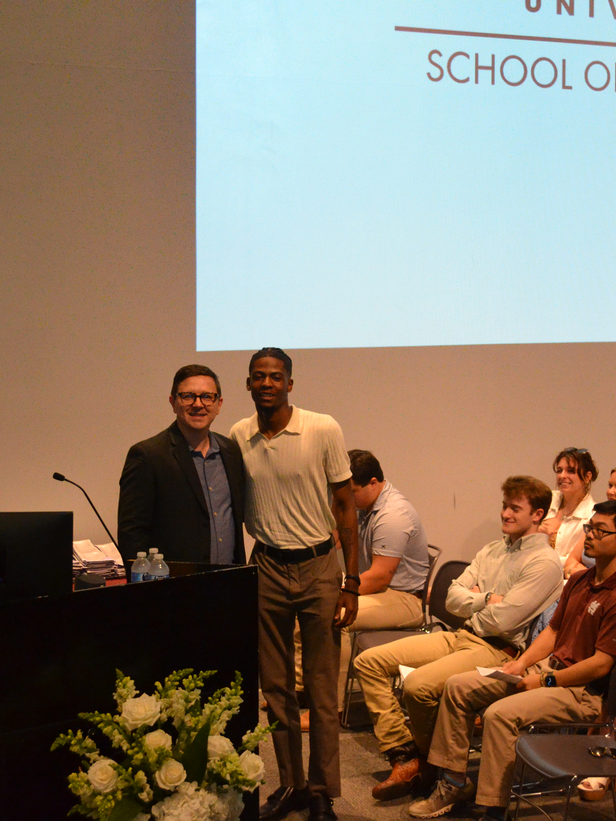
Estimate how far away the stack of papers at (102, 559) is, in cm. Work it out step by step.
Opposite edges: (72, 569), (125, 569)
Actual size ≈ 21.4 cm
Size in the image = 125 - 72 = 53 px
Focal length ≈ 1010 px
Depth = focal length × actual size / size in the image = 1010 × 21.4 / 53 = 407.8 cm
